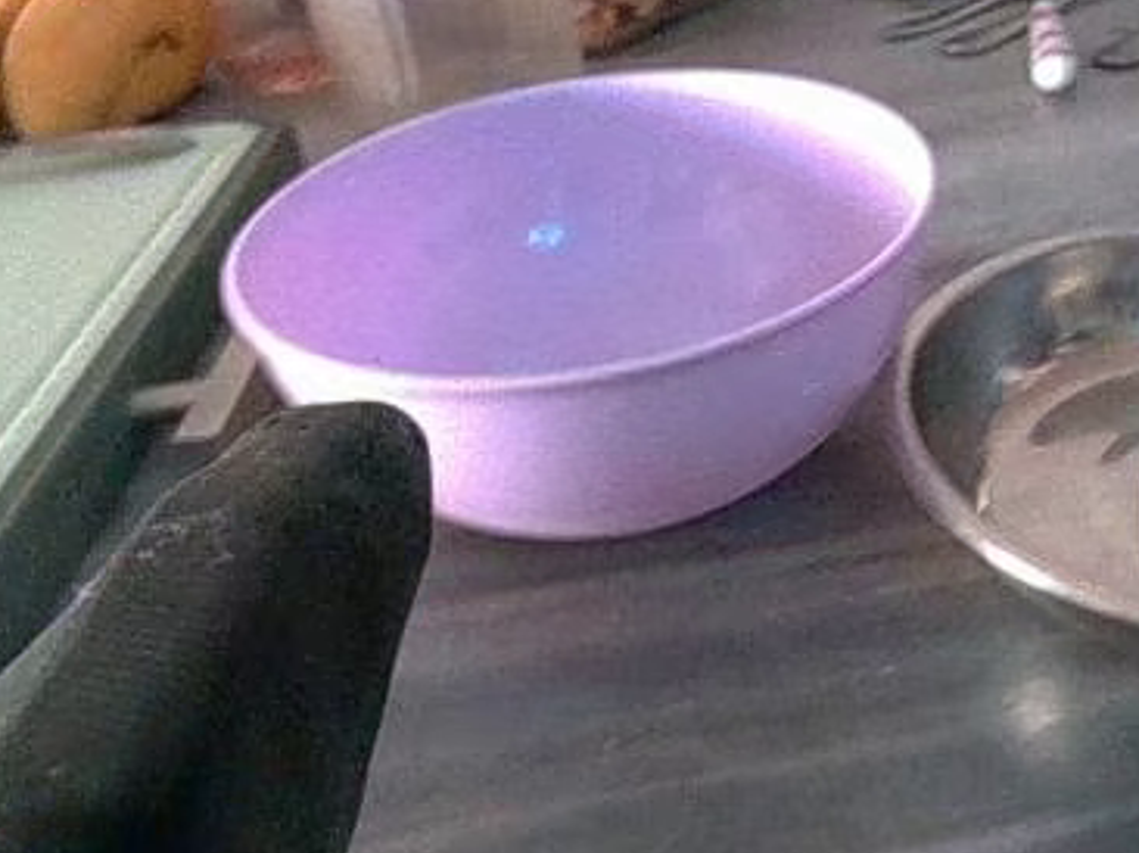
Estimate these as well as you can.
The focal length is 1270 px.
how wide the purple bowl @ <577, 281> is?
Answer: About 11.3 centimetres
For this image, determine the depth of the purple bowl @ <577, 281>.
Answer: About 30.2 centimetres
